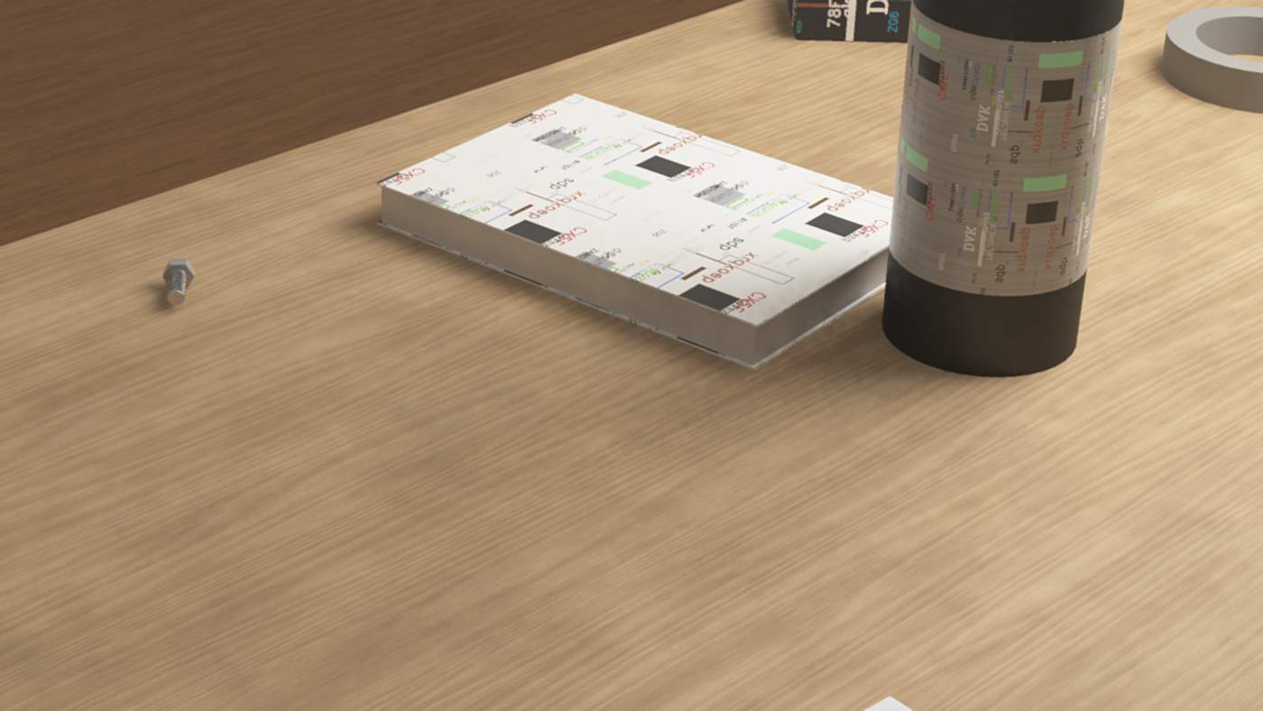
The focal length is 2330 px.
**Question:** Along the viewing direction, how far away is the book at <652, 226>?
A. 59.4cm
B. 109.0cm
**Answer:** B.

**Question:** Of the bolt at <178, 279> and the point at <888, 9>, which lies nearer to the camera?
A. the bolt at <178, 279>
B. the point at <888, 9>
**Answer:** A.

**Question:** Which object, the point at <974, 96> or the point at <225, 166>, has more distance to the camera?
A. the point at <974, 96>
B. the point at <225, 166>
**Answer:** B.

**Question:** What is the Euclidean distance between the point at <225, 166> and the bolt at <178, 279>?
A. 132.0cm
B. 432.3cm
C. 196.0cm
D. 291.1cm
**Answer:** C.

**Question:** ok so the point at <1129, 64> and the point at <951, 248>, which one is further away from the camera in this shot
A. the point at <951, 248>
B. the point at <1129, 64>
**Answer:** B.

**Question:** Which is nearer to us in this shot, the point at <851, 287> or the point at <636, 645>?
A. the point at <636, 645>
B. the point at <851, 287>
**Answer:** A.

